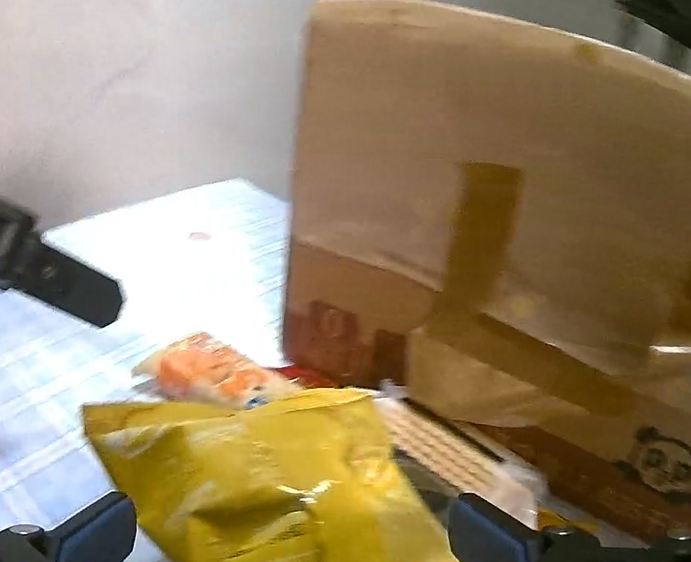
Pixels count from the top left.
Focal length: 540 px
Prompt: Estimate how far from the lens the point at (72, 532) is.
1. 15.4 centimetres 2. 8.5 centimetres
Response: 2. 8.5 centimetres

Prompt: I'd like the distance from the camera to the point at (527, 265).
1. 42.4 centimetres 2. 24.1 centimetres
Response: 2. 24.1 centimetres

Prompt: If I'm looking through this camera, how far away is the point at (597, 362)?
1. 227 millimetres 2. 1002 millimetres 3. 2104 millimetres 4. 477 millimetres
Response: 1. 227 millimetres

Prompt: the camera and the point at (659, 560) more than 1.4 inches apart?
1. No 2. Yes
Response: 2. Yes

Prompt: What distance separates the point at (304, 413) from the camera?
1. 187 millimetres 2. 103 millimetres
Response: 1. 187 millimetres

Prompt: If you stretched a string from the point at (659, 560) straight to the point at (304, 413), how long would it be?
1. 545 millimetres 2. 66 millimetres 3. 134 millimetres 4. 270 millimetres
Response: 3. 134 millimetres

